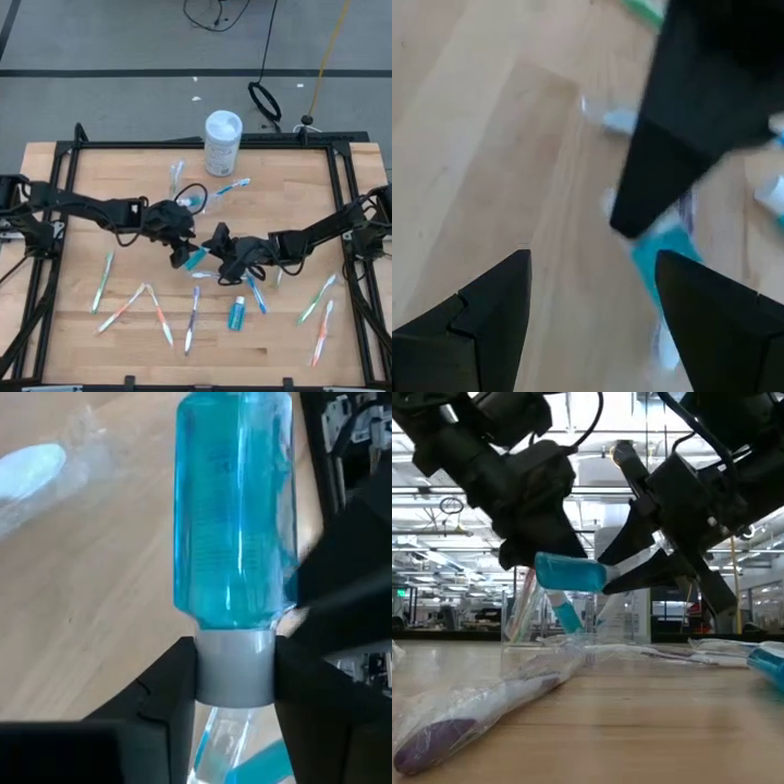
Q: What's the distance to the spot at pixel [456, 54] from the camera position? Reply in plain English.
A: The spot at pixel [456, 54] appears at a camera distance of 8.9in.
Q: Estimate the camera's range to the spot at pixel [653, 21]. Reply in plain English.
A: As far as I can tell, the spot at pixel [653, 21] is 12.2in from the camera.
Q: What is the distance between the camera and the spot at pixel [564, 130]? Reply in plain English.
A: The range from the camera to the spot at pixel [564, 130] is 9.1in.
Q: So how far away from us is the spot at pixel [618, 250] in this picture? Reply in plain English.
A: In this image, the depth of the spot at pixel [618, 250] is roughly 8.3in.
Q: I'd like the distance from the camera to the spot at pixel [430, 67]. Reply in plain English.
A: As far as I can tell, the spot at pixel [430, 67] is 8.4in from the camera.
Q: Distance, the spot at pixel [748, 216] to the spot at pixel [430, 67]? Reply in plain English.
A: Between the spot at pixel [748, 216] and the spot at pixel [430, 67], the distance is 9.3in.
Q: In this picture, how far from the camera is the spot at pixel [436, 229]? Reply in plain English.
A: From the lens, the spot at pixel [436, 229] is about 7.0in away.
